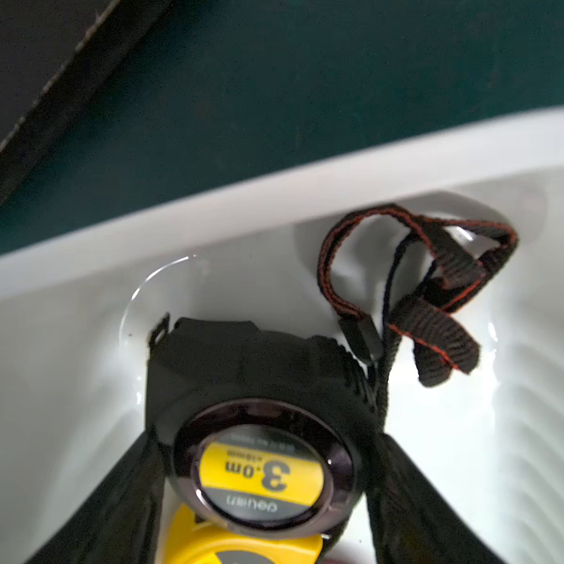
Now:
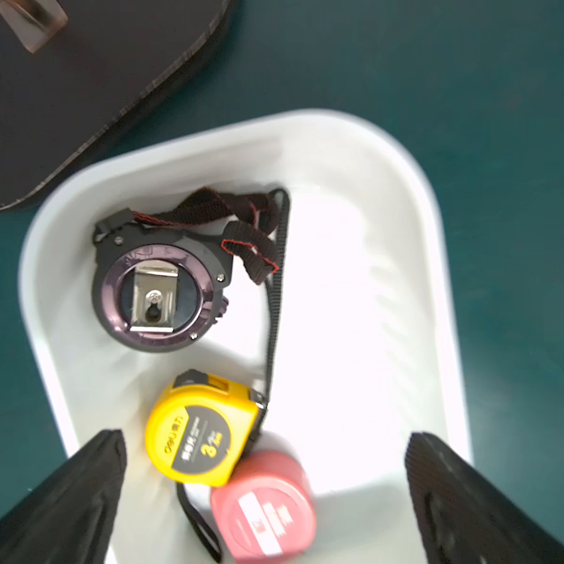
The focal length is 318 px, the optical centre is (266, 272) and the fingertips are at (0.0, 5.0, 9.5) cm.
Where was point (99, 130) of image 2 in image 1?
[13, 127]
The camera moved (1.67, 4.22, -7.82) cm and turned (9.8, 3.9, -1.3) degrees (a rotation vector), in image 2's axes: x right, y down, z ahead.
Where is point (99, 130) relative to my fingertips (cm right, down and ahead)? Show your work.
Same point in image 1: (13, 127)
Lens distortion: small
With the camera's turn undone = (13, 127) rotated by (-9.8, -3.9, 1.3) degrees = (-4, 177)
Shift in x = -4 − 99 = -103 px
Pixels from centre = -4 − 266 = -270 px
Depth = (focal length × move right − pixels from centre × move ahead) ÷ shift = (318 × 1.67 − (-270) × (-7.82)) ÷ (-103) = (531.06 − 2111.4) ÷ (-103) = -1580.34 ÷ (-103) = 15.3 cm
Right of the camera ≈ -8.1 cm
Down from the camera ≈ -6.4 cm
Offset = (right, down, depth) − fingertips = (-8.1, -6.4, 15.3) − (0.0, 5.0, 9.5) = (-8.1, -11.4, 5.8) cm
Would the fingertips close on that exact spot? no
